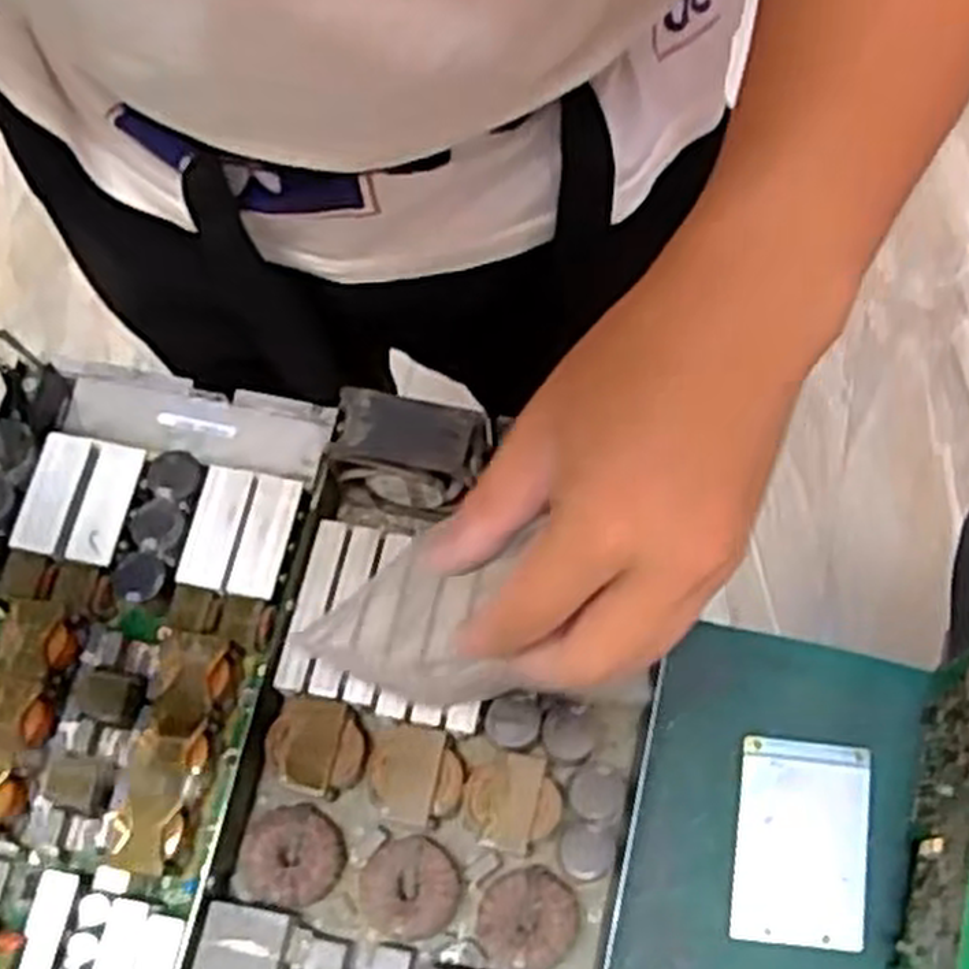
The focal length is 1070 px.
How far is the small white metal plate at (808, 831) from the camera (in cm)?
59.6
